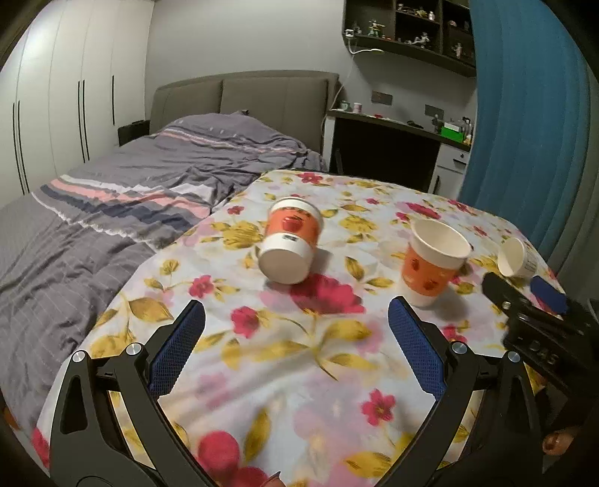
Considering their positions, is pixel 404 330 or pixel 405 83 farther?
pixel 405 83

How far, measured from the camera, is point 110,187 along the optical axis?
729 millimetres

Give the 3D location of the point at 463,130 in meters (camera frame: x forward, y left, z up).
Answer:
(1.215, -1.230, 0.806)

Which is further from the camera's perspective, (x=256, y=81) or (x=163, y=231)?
(x=256, y=81)

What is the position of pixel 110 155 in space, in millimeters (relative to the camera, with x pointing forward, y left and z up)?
(1227, 1442, 645)

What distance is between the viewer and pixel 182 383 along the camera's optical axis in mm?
134

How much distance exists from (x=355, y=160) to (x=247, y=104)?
3.024 feet

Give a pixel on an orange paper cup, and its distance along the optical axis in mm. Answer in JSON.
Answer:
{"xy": [291, 239], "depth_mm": 220}

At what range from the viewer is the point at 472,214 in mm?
481

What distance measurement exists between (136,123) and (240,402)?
8.803ft

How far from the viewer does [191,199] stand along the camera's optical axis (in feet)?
2.068

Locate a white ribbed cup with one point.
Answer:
(515, 258)

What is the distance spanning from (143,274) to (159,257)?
0.035 meters

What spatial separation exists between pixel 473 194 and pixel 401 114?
0.914 metres

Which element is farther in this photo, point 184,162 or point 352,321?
point 184,162

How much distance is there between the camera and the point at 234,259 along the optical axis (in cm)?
26.9

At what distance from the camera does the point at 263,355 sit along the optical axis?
0.167 m

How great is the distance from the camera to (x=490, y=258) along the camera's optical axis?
30.9cm

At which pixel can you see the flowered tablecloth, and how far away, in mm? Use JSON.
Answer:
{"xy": [299, 374], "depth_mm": 157}

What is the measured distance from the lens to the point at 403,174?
1.393 meters
